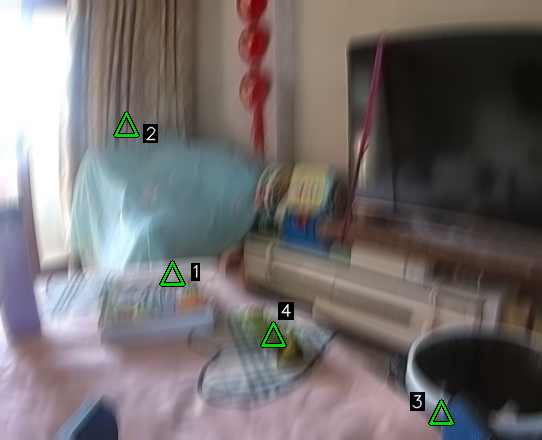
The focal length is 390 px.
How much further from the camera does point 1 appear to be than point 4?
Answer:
250 mm
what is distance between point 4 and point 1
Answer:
312 mm
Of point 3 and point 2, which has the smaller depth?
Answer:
point 3
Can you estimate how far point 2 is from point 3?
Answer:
2602 mm
